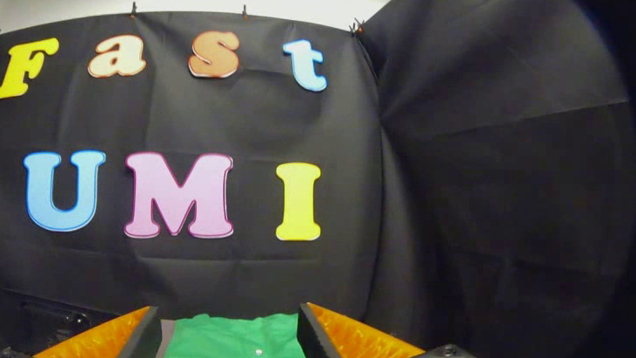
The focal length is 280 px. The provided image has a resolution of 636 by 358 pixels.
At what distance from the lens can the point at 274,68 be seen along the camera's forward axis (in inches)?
42.22

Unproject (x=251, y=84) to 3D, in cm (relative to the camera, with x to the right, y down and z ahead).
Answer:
(-23.4, -41.5, 101.8)

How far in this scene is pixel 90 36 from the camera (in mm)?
773

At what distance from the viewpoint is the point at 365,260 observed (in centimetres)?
102.2

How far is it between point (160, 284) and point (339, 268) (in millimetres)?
625

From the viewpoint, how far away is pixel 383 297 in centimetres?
96.7

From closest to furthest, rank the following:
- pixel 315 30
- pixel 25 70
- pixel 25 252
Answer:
pixel 25 252, pixel 25 70, pixel 315 30

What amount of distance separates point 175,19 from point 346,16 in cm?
93.7

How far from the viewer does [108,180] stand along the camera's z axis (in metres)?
0.74

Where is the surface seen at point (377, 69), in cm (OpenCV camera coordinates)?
(29.9, -55.7, 119.7)

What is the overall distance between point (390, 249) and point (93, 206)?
104.2 centimetres

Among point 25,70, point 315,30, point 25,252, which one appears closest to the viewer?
point 25,252

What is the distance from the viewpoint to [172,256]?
784mm

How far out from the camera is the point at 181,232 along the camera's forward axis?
81.3 cm

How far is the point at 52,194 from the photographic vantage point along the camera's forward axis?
2.089 ft

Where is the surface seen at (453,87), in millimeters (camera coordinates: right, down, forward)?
(430, -305, 752)

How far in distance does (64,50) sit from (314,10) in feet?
4.15

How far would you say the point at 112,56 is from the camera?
2.656 feet

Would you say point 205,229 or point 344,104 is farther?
point 344,104

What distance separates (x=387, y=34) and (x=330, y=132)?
0.56 metres

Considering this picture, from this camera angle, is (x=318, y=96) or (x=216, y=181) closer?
(x=216, y=181)

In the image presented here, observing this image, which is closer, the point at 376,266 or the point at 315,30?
the point at 376,266

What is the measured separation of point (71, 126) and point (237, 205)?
0.69 meters
